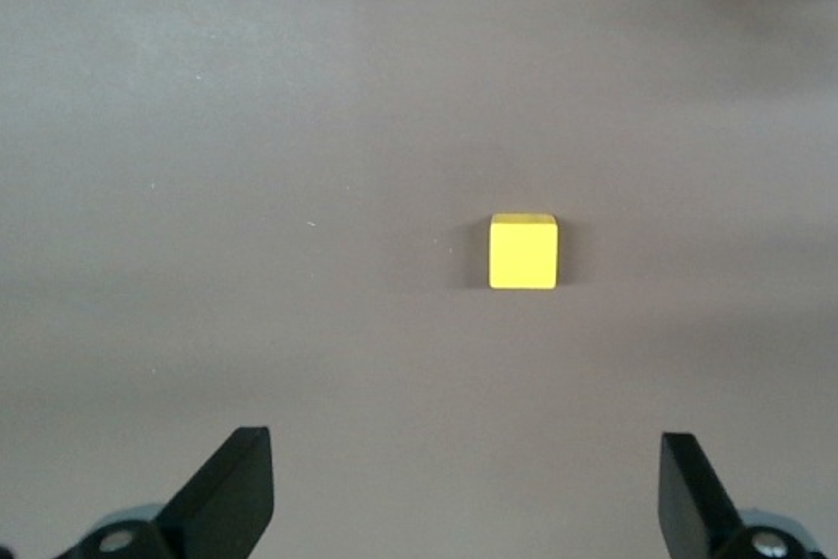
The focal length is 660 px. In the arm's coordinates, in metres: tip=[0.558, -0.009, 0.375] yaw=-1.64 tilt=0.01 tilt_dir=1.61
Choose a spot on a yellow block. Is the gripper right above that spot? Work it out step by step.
Yellow block: at (520, 238)
Where the gripper would land: (500, 237)
Gap right in the picture ~ 0.014 m
Gap up in the picture ~ -0.001 m
Picture right, in the arm's axes = (cos(yaw), sin(yaw)) = (cos(-1.64), sin(-1.64)) = (-0.069, -0.998)
Picture up, in the arm's axes = (-sin(yaw), cos(yaw)) = (0.998, -0.069)
Move = gap right * picture right + gap up * picture up = 0.014 * (-0.069, -0.998) + (-0.001) * (0.998, -0.069) = (-0.002, -0.014) m
Goal = tip + move = (0.558, -0.009) + (-0.002, -0.014) = (0.556, -0.023) m
Length of the move = sqrt((-0.002)**2 + (-0.014)**2) = 0.014 m
Lined up (within 0.02 m)? 0.014 < 0.02, so yes
